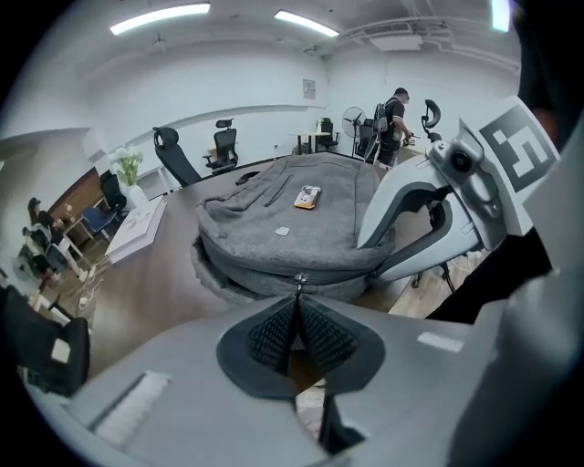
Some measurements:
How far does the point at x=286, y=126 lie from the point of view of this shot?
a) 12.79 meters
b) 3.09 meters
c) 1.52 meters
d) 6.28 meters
b)
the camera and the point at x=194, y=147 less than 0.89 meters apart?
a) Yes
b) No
b)
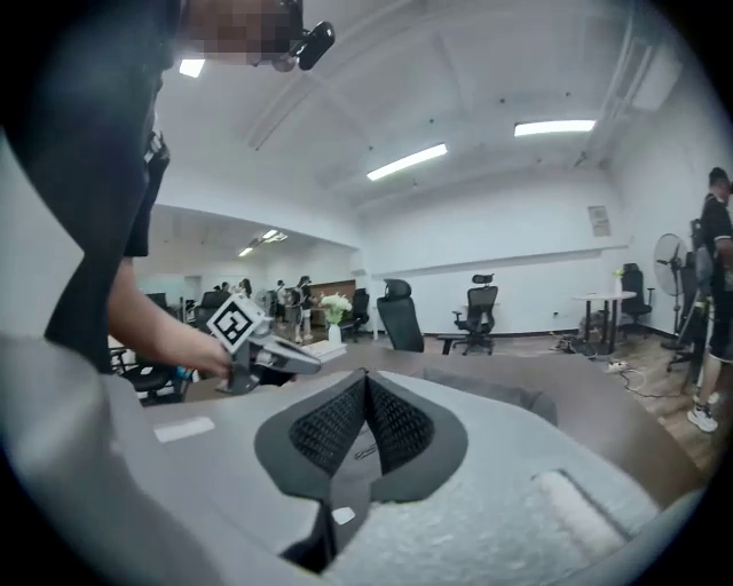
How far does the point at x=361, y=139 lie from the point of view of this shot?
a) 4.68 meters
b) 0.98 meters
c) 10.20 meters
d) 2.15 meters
d)
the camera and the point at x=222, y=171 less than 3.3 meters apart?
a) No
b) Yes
b)
